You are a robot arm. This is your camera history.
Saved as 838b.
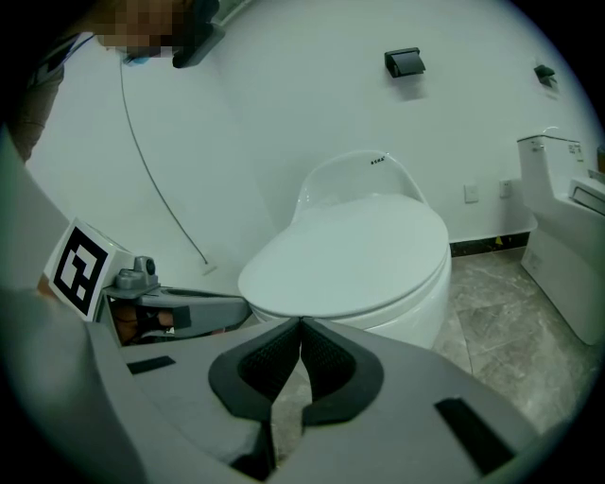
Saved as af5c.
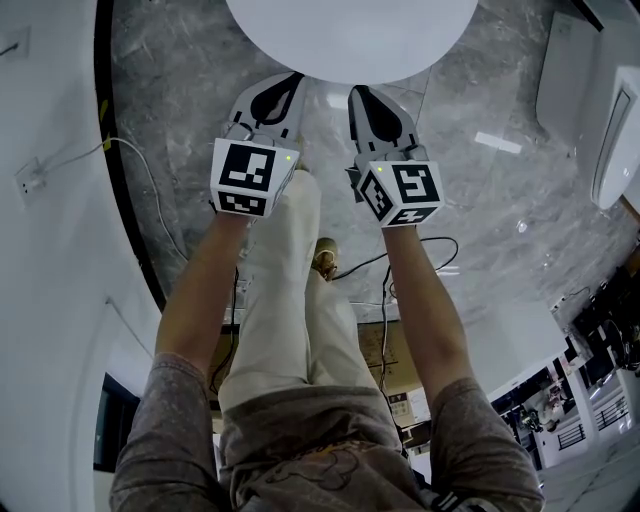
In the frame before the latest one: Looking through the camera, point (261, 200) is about 102.0 centimeters away.
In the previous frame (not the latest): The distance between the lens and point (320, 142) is 70.9 centimeters.
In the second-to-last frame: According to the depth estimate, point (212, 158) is 70.1 centimeters from the camera.
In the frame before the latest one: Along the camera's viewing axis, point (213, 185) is 71.2 centimeters out.
